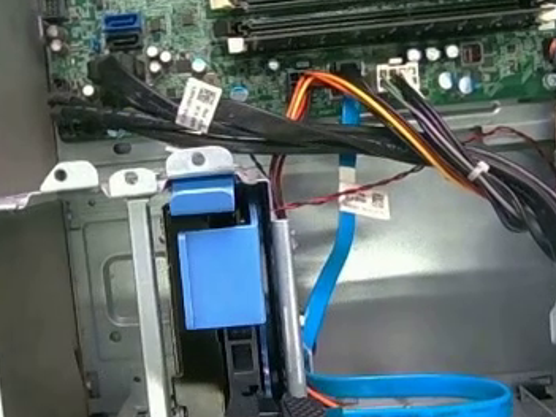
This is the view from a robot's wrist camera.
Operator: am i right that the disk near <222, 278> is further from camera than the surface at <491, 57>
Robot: No.
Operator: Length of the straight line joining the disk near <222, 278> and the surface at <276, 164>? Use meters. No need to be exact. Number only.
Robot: 0.10
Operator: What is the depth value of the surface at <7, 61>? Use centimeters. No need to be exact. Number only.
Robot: 23
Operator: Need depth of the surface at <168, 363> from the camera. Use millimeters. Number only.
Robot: 175
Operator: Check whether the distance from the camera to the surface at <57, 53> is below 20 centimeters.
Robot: No.
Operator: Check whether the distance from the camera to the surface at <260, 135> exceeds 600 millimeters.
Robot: No.
